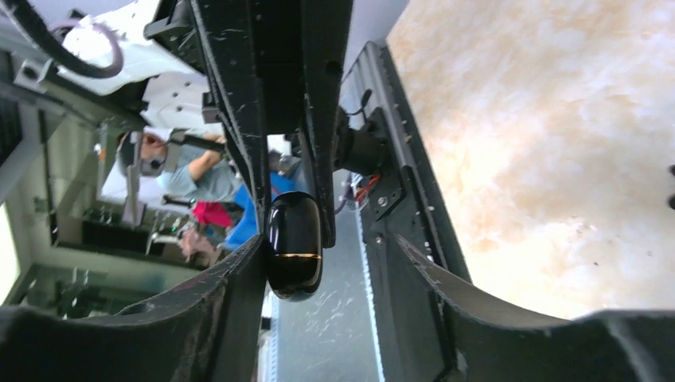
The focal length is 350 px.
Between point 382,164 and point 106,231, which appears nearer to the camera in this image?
point 382,164

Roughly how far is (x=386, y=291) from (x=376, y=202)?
0.422ft

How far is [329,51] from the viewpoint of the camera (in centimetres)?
14.6

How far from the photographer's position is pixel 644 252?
0.707 feet

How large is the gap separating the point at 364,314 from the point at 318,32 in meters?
0.397

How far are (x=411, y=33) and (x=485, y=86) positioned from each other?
0.236 m

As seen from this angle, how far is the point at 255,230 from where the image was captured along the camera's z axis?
0.832 metres

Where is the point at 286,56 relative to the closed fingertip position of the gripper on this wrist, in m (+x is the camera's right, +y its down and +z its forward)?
(-0.020, -0.087, 0.016)

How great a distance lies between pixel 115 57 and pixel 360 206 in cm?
36.8

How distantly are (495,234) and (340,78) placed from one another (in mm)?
239

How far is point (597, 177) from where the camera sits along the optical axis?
0.251m

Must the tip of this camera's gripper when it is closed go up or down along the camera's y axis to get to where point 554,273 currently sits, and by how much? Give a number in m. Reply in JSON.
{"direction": "down", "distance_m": 0.041}

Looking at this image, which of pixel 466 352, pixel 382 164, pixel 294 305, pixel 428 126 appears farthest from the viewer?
pixel 294 305

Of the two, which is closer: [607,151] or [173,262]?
[607,151]

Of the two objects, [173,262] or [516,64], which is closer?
[516,64]

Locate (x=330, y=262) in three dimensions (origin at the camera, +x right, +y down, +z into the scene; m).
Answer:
(-0.012, 0.118, 0.593)

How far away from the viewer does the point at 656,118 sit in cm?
22.8

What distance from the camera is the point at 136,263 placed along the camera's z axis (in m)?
4.484

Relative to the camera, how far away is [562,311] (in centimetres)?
24.9

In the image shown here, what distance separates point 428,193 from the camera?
0.426 m

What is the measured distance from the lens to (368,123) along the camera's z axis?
0.570m

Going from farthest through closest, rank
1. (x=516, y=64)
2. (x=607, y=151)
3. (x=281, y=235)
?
(x=516, y=64)
(x=607, y=151)
(x=281, y=235)

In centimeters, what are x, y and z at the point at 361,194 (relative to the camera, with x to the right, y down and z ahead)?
(3.8, 0.2, 54.6)

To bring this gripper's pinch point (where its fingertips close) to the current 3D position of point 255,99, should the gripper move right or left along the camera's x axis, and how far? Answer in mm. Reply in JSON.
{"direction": "left", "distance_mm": 31}

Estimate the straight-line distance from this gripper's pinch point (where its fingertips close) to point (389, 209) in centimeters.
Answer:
33.3

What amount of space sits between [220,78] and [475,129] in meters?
0.309

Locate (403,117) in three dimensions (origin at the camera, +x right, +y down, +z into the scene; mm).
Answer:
(100, -115, 520)
